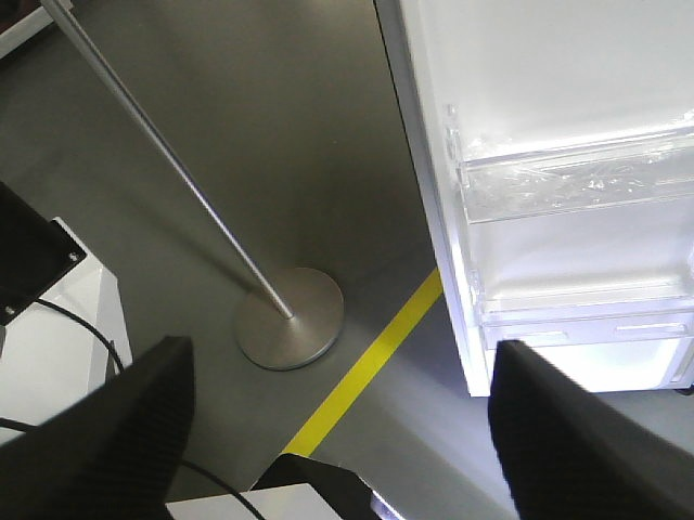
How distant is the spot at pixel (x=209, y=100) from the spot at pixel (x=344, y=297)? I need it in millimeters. 1197 mm
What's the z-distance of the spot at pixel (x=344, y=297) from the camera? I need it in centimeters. 134.7 cm
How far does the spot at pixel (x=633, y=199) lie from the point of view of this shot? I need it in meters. 0.473 m
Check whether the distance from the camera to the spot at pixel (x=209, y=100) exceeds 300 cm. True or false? false
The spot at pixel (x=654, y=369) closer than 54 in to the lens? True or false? true
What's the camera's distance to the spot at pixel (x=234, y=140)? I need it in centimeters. 192.8 cm
